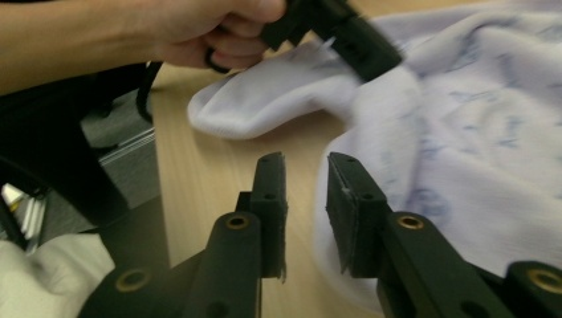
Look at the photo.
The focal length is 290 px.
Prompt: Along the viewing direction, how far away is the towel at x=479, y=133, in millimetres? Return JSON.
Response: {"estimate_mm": 183}

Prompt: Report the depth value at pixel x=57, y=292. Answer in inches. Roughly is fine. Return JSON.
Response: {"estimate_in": 8}

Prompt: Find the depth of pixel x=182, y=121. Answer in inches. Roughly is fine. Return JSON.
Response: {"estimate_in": 11}

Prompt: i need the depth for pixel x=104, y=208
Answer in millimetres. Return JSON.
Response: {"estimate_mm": 440}

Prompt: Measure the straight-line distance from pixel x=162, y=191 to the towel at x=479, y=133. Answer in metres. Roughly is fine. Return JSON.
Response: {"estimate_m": 0.22}

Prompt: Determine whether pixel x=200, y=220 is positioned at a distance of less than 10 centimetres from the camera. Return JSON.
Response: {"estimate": false}

